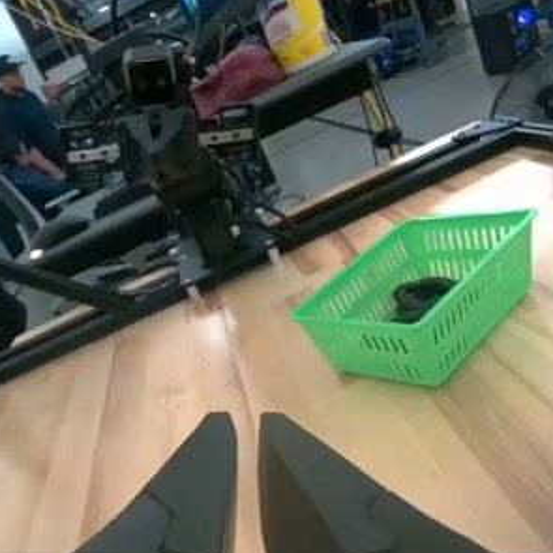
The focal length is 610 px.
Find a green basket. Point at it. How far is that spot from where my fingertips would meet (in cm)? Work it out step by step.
Where the fingertips would meet: pixel (248, 438), depth ≈ 10.9 cm
Green basket: pixel (355, 338), depth ≈ 40.1 cm
Forward = object depth - fingertip depth = 40.1 - 10.9 = 29.2 cm
Right of the fingertips ≈ 9.9 cm
Down from the fingertips ≈ -1.6 cm
Straight-line distance = √(forward² + right² + down²) = √(29.2² + 9.9² + (-1.6)²) = 30.9 cm
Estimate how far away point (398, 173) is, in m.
0.767
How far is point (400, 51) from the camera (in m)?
5.999
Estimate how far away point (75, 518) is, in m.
0.447
